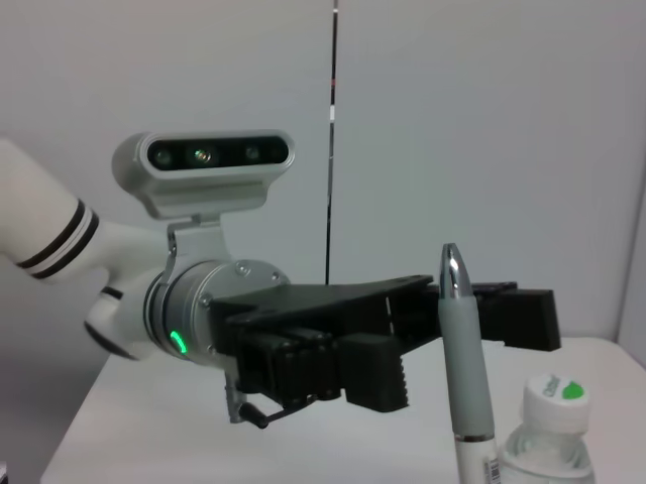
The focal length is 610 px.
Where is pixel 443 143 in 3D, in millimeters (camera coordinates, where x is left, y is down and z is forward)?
(-129, -113, 692)

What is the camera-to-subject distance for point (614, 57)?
66.4 centimetres

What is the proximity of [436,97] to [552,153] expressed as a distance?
0.488 ft

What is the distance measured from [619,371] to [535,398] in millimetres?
452

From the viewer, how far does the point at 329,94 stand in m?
0.67

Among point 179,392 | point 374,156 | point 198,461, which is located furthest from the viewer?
point 374,156

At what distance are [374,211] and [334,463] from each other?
304mm

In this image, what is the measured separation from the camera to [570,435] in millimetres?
297

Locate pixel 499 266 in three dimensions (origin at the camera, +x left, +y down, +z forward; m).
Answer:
(-0.204, 0.028, 0.738)

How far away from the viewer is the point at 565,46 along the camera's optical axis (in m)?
0.66

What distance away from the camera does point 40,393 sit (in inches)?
29.78

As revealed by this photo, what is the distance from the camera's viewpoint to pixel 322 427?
557 mm

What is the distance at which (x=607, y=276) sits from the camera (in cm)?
74.1

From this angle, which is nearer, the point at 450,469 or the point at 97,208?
the point at 450,469

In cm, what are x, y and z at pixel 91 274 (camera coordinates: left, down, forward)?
(27.5, 3.6, 71.0)

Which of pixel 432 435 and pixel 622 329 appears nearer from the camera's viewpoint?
pixel 432 435

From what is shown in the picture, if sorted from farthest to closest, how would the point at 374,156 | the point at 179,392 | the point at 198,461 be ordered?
the point at 374,156
the point at 179,392
the point at 198,461

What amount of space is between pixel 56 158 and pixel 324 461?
1.442 ft

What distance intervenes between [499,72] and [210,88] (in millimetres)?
313

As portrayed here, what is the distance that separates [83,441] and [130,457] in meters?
0.05

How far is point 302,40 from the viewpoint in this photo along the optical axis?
0.65 metres

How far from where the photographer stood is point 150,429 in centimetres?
54.3
